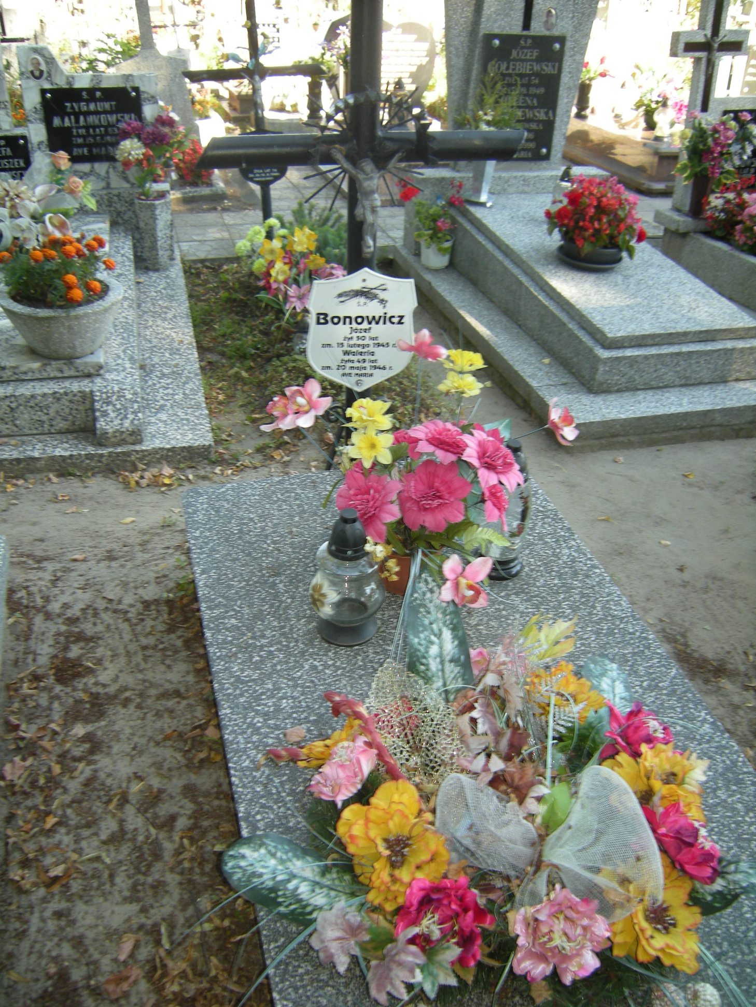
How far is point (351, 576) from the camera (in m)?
1.484
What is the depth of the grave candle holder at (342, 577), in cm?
155.6
